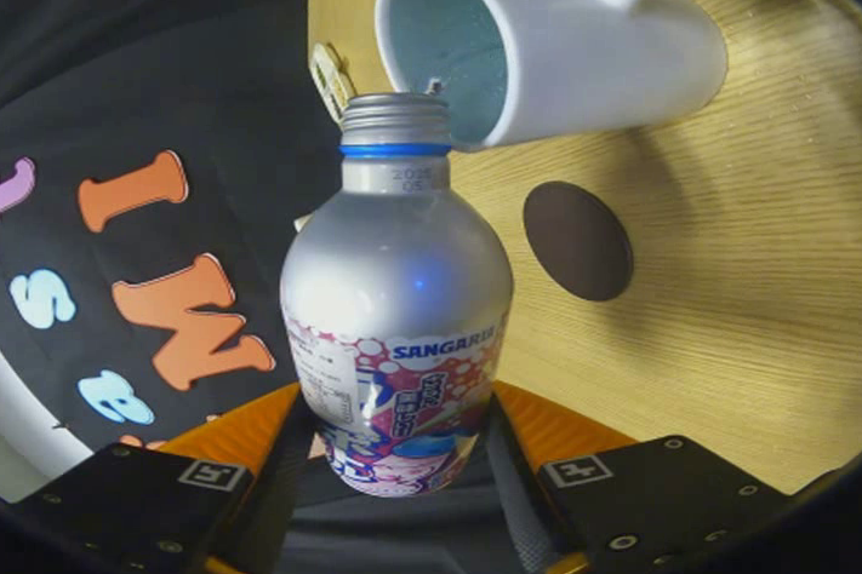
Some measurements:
(1) Any idea how wide the bottle is? Answer in centimeters. Just the number.
Solution: 5.8
(2) From where this photo was taken, how far away is the bottle? Answer in centimeters. Just the number.
Solution: 8.6
